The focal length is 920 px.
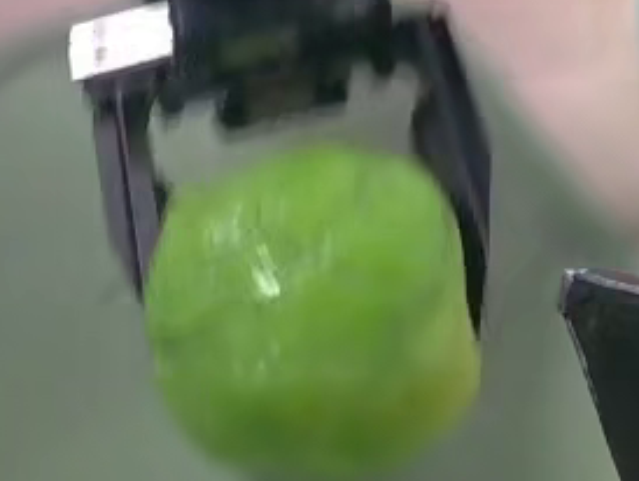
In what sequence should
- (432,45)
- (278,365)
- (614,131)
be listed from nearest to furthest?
(278,365) < (432,45) < (614,131)

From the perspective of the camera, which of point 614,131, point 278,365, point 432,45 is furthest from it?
point 614,131

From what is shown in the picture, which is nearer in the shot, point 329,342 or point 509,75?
point 329,342

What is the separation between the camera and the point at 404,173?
0.182 meters

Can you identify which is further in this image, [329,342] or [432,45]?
[432,45]

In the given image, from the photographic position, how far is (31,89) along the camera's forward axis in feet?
0.982

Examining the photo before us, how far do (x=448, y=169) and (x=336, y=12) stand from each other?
0.044 m

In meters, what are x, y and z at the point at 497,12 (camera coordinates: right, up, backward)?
(0.061, 0.079, -0.324)

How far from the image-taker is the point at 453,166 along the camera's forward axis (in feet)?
0.704

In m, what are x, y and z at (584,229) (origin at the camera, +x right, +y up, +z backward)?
(0.072, 0.003, -0.266)

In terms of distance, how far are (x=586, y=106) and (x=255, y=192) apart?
156 mm

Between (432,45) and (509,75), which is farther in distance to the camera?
(509,75)

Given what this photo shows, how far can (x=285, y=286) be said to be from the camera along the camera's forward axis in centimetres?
16.6

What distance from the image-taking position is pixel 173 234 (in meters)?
0.179

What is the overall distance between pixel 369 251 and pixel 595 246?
11.5 cm

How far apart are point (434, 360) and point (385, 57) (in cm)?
8.0

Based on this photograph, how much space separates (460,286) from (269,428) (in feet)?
0.153

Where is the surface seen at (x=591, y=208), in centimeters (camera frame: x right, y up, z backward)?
(7.6, 0.9, -27.1)

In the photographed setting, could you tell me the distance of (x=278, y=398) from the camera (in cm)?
16.8

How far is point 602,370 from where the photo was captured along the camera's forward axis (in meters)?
0.100

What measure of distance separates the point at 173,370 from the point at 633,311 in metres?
0.102

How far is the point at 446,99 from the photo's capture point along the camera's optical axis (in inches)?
8.43

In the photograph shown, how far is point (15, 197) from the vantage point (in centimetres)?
27.3
